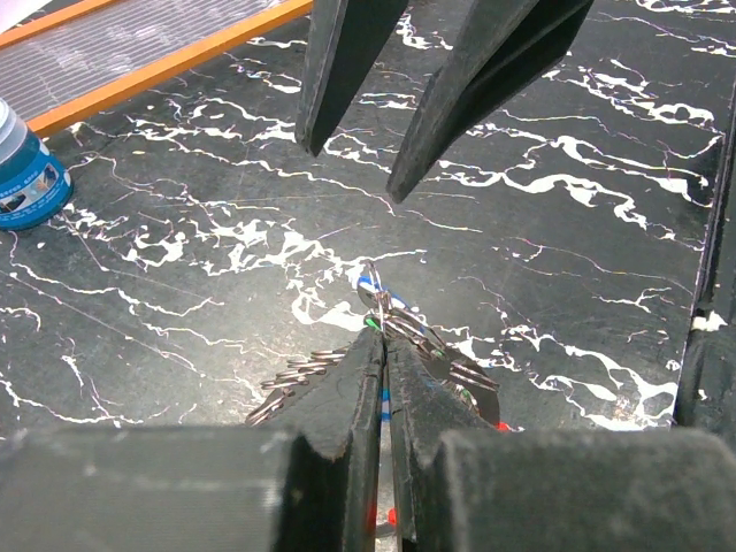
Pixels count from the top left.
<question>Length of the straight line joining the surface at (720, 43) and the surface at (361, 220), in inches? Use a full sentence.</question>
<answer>The Euclidean distance from the surface at (720, 43) to the surface at (361, 220) measures 13.7 inches.</answer>
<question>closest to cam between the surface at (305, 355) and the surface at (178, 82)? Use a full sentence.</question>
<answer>Weighing the surface at (305, 355) against the surface at (178, 82) for camera distance, the nearer is the surface at (305, 355).</answer>
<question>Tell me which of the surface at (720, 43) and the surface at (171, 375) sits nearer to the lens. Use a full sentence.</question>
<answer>For the surface at (720, 43) versus the surface at (171, 375), closer to the camera is the surface at (171, 375).</answer>
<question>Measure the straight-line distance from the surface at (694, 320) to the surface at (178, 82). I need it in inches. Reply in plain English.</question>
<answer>Straight-line distance, the surface at (694, 320) to the surface at (178, 82): 17.7 inches.</answer>
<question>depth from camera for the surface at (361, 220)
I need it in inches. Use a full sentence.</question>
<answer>The range from the camera to the surface at (361, 220) is 13.3 inches.</answer>
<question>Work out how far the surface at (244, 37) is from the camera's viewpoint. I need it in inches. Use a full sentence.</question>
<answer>From the lens, the surface at (244, 37) is about 18.0 inches away.</answer>
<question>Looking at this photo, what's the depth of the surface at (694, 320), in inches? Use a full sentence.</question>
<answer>Relative to the camera, the surface at (694, 320) sits at a depth of 10.6 inches.</answer>
